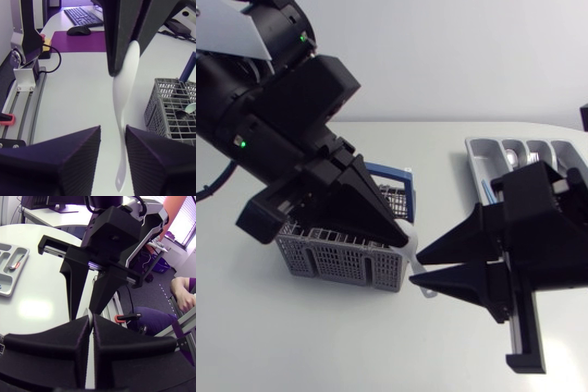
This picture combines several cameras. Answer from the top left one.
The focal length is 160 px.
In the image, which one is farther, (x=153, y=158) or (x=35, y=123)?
(x=35, y=123)

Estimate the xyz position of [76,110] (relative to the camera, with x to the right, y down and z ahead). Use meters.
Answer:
(-0.057, 0.034, 0.434)

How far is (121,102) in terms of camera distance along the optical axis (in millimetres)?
89

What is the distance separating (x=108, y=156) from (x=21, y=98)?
264 mm

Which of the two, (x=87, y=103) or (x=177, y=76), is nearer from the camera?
(x=87, y=103)

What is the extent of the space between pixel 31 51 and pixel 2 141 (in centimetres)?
21.9

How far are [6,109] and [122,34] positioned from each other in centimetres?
38.4

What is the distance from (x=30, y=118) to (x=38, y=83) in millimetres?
124

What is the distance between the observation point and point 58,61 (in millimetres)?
602

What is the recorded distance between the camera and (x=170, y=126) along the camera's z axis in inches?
10.15

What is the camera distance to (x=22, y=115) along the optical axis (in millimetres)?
359

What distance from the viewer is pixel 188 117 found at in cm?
27.1

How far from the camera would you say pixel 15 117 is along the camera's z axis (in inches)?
13.74

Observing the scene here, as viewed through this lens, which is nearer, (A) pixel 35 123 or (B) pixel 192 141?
(B) pixel 192 141

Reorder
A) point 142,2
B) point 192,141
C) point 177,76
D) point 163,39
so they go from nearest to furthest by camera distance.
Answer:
point 142,2
point 192,141
point 177,76
point 163,39

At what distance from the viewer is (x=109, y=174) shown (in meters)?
0.310

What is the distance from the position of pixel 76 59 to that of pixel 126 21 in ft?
1.821

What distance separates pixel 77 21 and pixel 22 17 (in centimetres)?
67.5

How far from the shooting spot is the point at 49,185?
0.041m

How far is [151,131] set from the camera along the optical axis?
0.359m

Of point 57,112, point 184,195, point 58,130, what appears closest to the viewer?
point 184,195

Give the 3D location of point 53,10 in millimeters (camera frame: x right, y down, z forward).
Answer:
(-1218, -2238, 3681)

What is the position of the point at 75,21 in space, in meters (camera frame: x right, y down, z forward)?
(-0.147, -0.461, 0.912)
